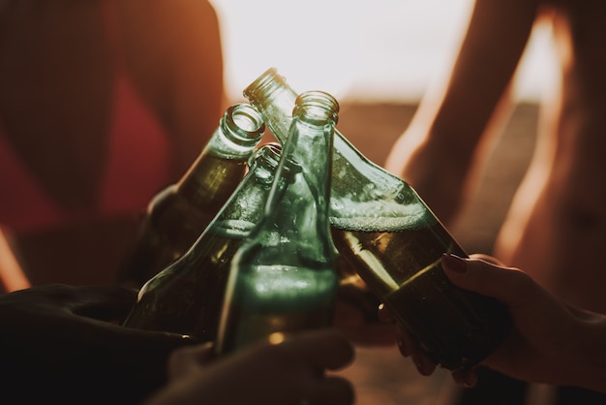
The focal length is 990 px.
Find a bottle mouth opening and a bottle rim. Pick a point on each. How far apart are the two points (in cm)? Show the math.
Bottle mouth opening: pixel (317, 106), depth ≈ 55.8 cm
Bottle rim: pixel (244, 123), depth ≈ 62.3 cm
Difference across the image ≈ 4.5 cm
Depth difference = 62.3 - 55.8 = 6.5 cm
Total distance = sqrt(difference across the image^2 + depth difference^2) = sqrt(4.5^2 + 6.5^2) = 7.9 cm
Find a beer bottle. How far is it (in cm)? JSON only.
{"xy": [395, 245], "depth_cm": 59.9}
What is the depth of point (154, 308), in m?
0.559
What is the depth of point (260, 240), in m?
0.505
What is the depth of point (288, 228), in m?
0.524
